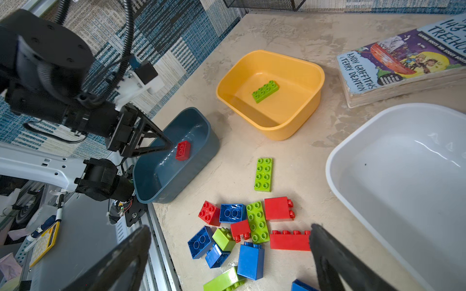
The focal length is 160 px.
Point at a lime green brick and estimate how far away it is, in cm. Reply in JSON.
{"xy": [256, 217], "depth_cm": 29.6}
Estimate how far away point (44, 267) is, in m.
0.56
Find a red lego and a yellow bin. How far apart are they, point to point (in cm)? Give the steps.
Red lego: pixel (277, 206), depth ~ 27.8 cm
Yellow bin: pixel (280, 113), depth ~ 39.5 cm
Offset across the image ~ 17.3 cm
Depth offset = 39.5 - 27.8 = 11.7 cm
Distance = sqrt(offset across the image**2 + depth offset**2) = sqrt(17.3**2 + 11.7**2) = 20.9 cm
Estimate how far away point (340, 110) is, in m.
0.33
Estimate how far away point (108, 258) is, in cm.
7.0
